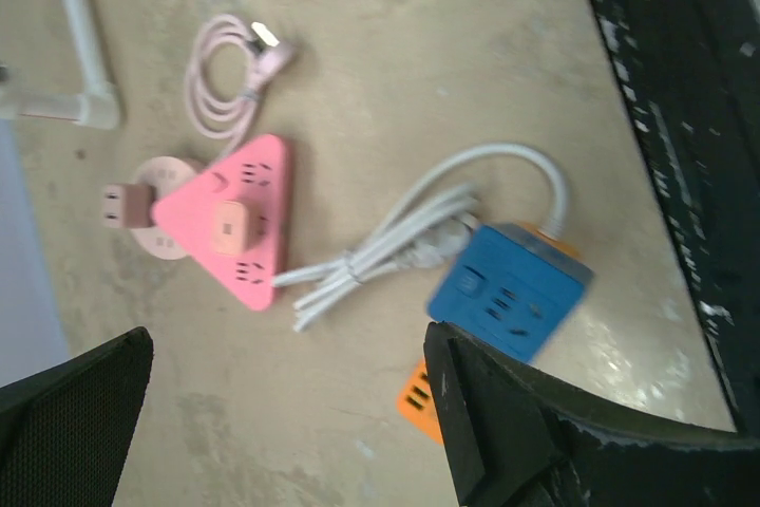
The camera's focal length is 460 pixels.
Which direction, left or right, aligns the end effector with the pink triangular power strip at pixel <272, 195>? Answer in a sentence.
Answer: Compared with the jaws, the pink triangular power strip at pixel <272, 195> is off to the left.
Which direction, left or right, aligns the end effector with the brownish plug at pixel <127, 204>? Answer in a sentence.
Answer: Compared with the jaws, the brownish plug at pixel <127, 204> is off to the left.
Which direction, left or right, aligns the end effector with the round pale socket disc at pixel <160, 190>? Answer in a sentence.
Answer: Compared with the jaws, the round pale socket disc at pixel <160, 190> is off to the left.
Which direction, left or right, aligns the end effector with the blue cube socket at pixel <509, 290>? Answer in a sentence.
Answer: Compared with the jaws, the blue cube socket at pixel <509, 290> is off to the right.
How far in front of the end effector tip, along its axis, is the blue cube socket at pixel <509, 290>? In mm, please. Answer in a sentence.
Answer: Along where the gripper points, the separation between its tips and the blue cube socket at pixel <509, 290> is 58 mm.
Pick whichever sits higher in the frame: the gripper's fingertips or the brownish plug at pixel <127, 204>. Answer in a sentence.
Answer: The brownish plug at pixel <127, 204> is higher in the frame.
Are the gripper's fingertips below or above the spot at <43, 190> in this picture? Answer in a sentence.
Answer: The gripper's fingertips appear below the spot at <43, 190> in the picture.
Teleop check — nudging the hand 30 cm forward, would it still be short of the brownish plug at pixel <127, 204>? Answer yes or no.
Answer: No
